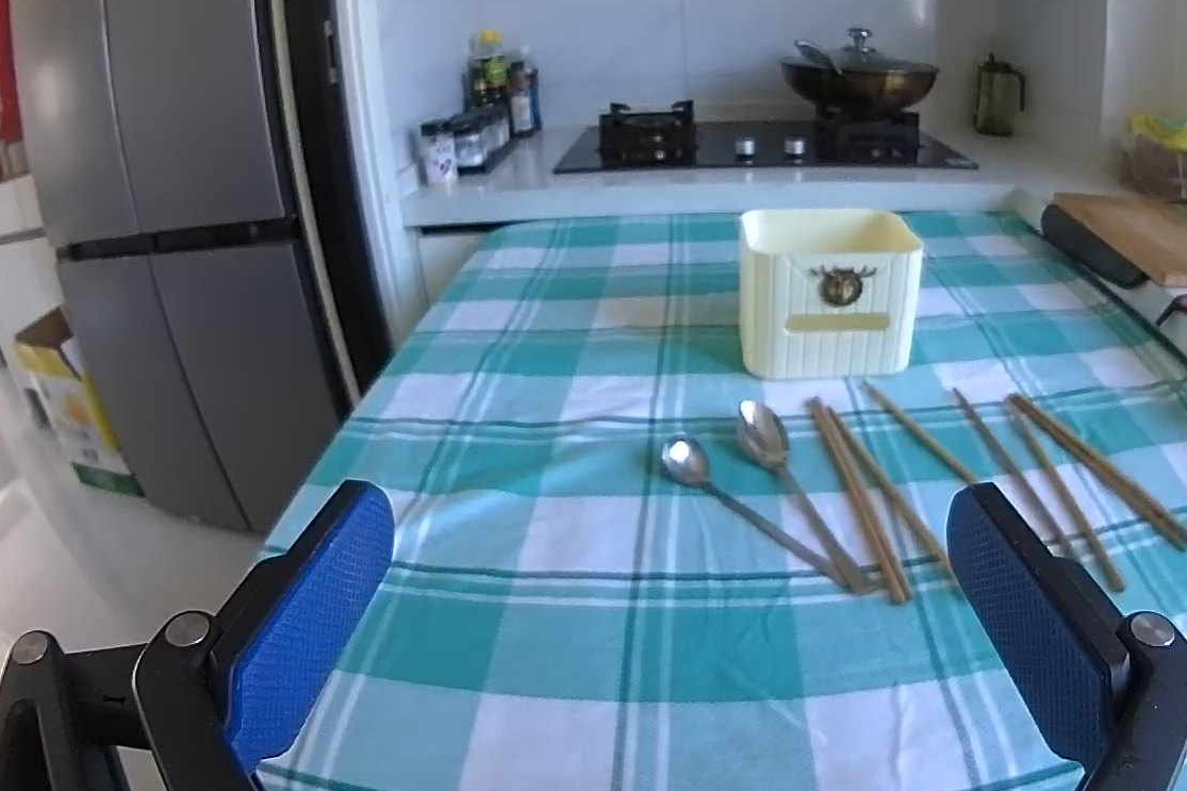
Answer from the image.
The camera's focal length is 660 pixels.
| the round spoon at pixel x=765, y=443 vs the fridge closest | The round spoon. |
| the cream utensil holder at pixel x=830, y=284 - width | 6 inches. |
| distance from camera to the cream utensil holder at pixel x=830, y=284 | 22 inches. |
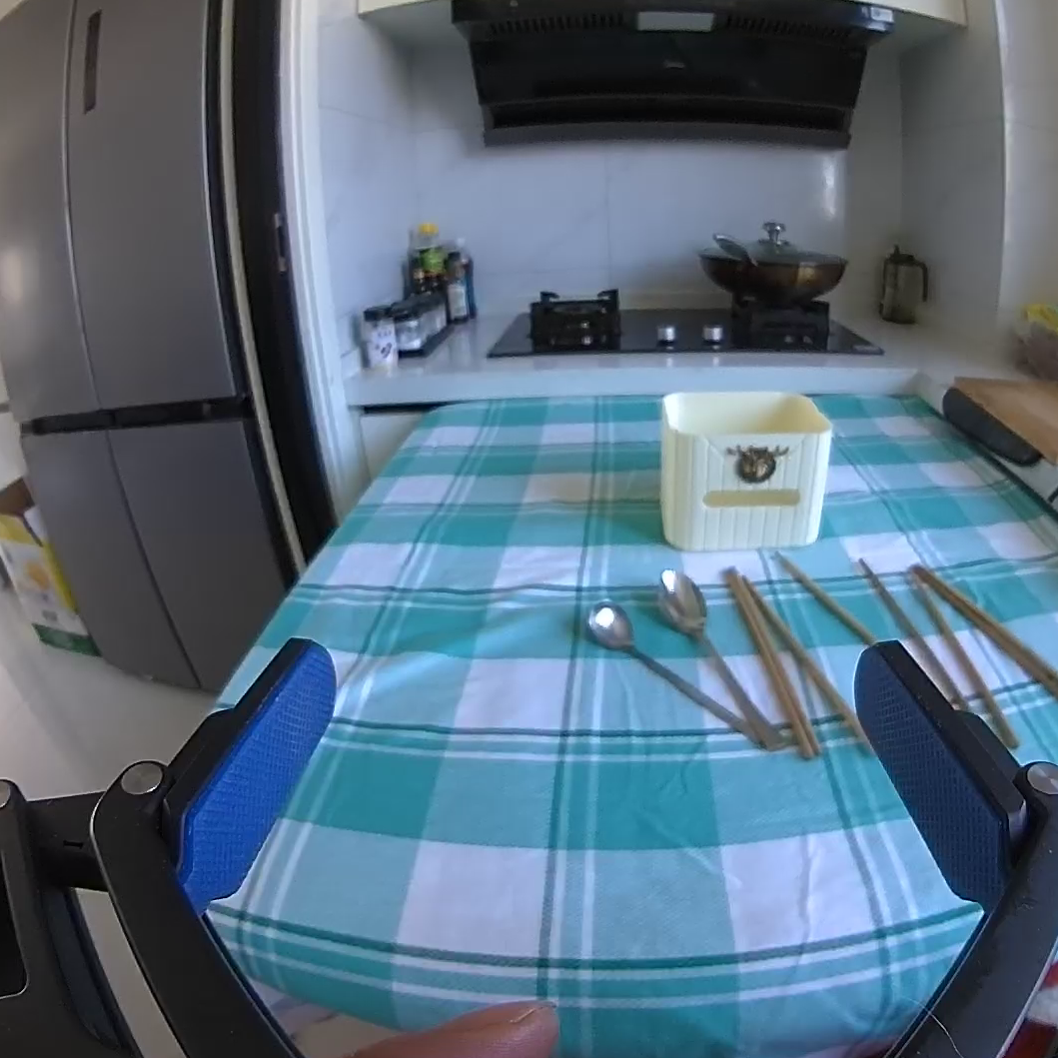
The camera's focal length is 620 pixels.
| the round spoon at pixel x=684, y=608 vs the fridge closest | The round spoon. |
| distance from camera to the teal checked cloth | 13 inches. |
